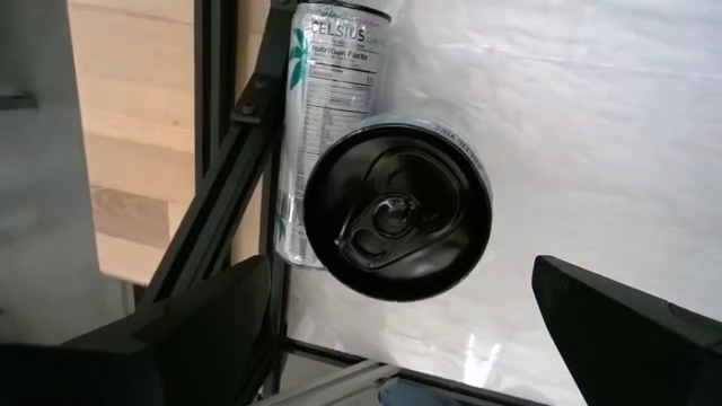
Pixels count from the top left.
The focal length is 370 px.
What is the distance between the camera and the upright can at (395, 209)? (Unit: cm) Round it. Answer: 10 cm.
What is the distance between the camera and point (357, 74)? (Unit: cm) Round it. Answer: 20 cm.
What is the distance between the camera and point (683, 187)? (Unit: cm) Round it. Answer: 23 cm.
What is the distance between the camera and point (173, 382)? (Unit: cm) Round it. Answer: 6 cm.
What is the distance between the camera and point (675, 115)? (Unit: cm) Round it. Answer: 21 cm.
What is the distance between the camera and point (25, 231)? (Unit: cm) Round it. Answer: 146 cm.
